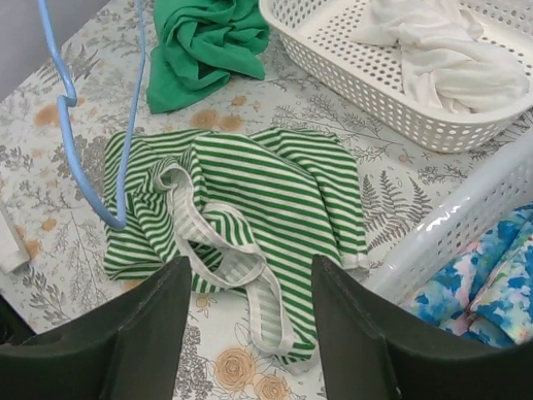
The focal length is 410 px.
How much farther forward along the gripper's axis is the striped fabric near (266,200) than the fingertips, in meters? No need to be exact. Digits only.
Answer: 0.19
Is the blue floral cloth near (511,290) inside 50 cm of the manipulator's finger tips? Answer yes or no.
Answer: Yes
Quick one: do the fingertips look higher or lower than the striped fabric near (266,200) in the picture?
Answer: Lower
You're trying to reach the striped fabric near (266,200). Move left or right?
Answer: right
